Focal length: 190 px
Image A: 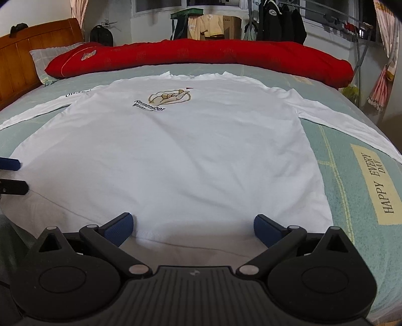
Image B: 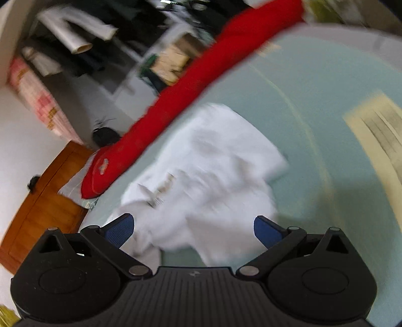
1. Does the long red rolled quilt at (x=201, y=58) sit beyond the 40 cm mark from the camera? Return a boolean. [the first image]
true
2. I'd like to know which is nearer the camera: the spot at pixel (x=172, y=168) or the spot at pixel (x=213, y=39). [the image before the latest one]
Checking the spot at pixel (x=172, y=168) against the spot at pixel (x=213, y=39), the one with less depth is the spot at pixel (x=172, y=168).
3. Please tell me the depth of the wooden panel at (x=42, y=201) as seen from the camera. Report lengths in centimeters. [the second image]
Along the camera's viewing axis, the wooden panel at (x=42, y=201) is 115.9 cm out.
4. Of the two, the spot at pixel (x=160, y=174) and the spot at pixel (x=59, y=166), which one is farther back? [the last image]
Of the spot at pixel (x=160, y=174) and the spot at pixel (x=59, y=166), the more distant from the viewpoint is the spot at pixel (x=59, y=166).
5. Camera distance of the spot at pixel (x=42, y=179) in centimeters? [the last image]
The camera's distance to the spot at pixel (x=42, y=179) comes out to 124.6 cm.
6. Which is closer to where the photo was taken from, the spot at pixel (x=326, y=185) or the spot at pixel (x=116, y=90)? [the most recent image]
Of the two, the spot at pixel (x=326, y=185) and the spot at pixel (x=116, y=90), the one nearest the camera is the spot at pixel (x=326, y=185).
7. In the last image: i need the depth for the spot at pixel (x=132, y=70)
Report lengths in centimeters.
The range from the camera to the spot at pixel (x=132, y=70) is 223.9 cm.
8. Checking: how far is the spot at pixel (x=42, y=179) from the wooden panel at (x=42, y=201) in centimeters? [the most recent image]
A straight line from the spot at pixel (x=42, y=179) to the wooden panel at (x=42, y=201) would be 21.1 cm long.
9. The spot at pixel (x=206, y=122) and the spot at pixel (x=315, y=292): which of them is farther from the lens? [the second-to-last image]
When the spot at pixel (x=206, y=122) and the spot at pixel (x=315, y=292) are compared by camera distance, the farther is the spot at pixel (x=206, y=122).
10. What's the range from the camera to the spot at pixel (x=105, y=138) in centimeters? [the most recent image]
The camera's distance to the spot at pixel (x=105, y=138) comes out to 195.8 cm.
